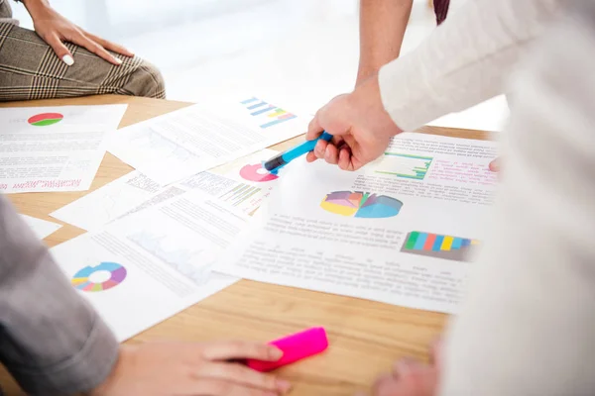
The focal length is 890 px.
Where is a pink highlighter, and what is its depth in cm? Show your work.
Location: (294, 348)
Edge pixels: (250, 367), (325, 335)
Size in the image = √((325 − 250)² + (367 − 335)²) = 82 px
Physical size ≈ 6.4 cm
Distance from the camera = focal length × physical size / size in the image = 890 × 6.4 / 82 = 69.5 cm
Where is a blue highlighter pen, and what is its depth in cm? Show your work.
Location: (293, 153)
Edge pixels: (265, 168), (331, 135)
Size in the image = √((331 − 265)² + (168 − 135)²) = 74 px
Physical size ≈ 7.7 cm
Distance from the camera = focal length × physical size / size in the image = 890 × 7.7 / 74 = 92.6 cm
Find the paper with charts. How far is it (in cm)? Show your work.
Location: (375, 224)
Edge pixels: (218, 263), (492, 198)
Size in the image = √((492 − 218)² + (263 − 198)²) = 282 px
Physical size ≈ 25.8 cm
Distance from the camera = focal length × physical size / size in the image = 890 × 25.8 / 282 = 81.4 cm
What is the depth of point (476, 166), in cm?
90.6
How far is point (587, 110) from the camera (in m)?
0.490
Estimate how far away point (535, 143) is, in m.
0.500
